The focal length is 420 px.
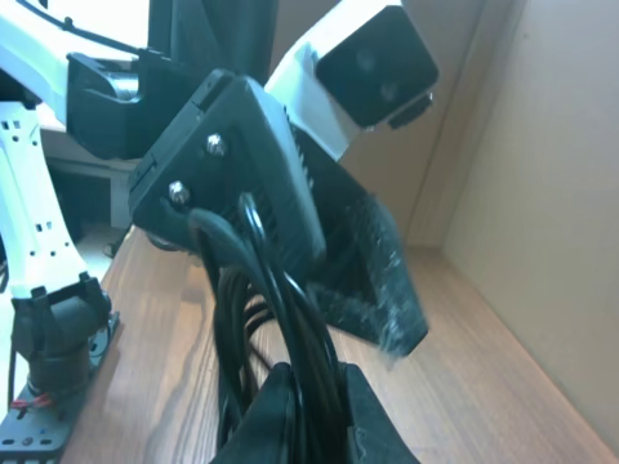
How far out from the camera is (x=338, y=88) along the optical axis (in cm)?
18.1

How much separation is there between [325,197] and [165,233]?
0.077m

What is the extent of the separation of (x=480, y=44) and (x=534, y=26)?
0.364 ft

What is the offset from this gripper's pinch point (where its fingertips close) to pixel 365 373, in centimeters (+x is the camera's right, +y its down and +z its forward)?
(8.7, 19.0, 56.8)

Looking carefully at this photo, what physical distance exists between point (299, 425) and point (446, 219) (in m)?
1.080

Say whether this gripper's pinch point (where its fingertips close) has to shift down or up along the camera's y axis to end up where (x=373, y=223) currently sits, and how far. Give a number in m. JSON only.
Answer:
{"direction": "up", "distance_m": 0.038}

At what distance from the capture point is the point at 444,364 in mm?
718

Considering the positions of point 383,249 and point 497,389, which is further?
point 497,389

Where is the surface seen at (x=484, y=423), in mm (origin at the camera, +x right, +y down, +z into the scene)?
(261, 286, 613)

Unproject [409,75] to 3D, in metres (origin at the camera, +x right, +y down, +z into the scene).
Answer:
(0.043, -0.068, 0.179)

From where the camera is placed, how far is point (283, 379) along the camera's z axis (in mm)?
82

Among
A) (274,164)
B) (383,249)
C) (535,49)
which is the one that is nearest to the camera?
(274,164)

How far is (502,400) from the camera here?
665 mm

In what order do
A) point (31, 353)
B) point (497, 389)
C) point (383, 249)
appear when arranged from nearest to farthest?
point (383, 249), point (31, 353), point (497, 389)

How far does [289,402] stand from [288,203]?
6.2 centimetres

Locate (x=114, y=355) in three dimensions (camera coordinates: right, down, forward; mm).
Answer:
(-279, 176, 603)

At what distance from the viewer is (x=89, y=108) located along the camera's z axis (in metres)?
0.265

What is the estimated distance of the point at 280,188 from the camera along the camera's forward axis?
0.127m

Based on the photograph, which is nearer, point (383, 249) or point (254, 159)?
point (254, 159)

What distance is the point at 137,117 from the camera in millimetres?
254

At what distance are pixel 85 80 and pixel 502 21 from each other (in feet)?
3.044

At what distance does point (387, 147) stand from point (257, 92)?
889 millimetres

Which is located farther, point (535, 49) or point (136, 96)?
point (535, 49)

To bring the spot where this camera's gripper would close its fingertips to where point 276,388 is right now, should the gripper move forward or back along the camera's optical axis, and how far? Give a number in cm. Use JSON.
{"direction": "back", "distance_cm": 1.7}

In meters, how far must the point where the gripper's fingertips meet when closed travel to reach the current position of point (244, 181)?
0.079

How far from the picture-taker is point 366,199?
0.649ft

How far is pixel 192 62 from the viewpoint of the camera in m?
0.230
